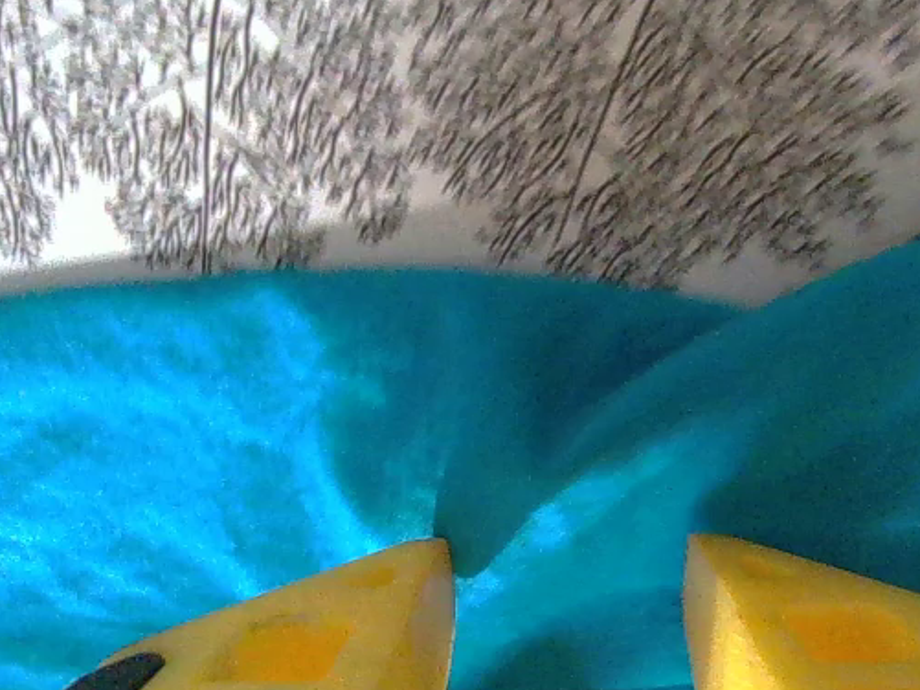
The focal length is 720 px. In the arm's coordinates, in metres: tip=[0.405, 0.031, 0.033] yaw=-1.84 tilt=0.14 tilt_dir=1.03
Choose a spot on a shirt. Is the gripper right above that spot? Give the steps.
Shirt: at (186, 411)
Going straight down, the gripper lands at: (576, 526)
Error right in the image ≈ -0.061 m
Error up in the image ≈ 0.011 m
Image right, in the arm's axes = (cos(yaw), sin(yaw)) = (cos(-1.84), sin(-1.84)) = (-0.266, -0.964)
Image up, in the arm's axes = (-sin(yaw), cos(yaw)) = (0.964, -0.266)
Move = error right · image right + error up · image up = -0.061 · (-0.266, -0.964) + 0.011 · (0.964, -0.266) = (0.027, 0.056) m
New position = tip + move = (0.405, 0.031) + (0.027, 0.056) = (0.432, 0.087) m
Length of the move = √(0.027² + 0.056²) = 0.062 m
Lined up (within 0.02 m)? 0.062 ≥ 0.02, so no
